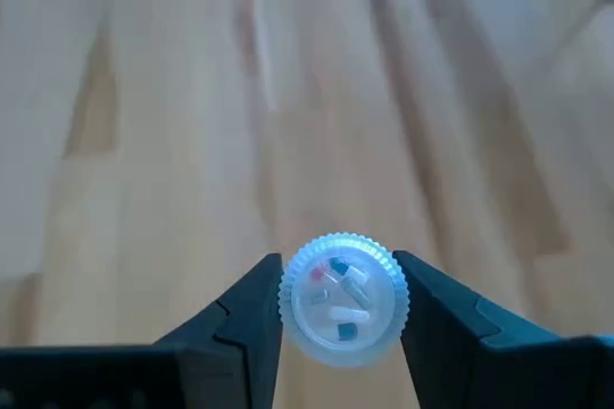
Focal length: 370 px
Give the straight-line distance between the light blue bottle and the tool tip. around 0.9 inches
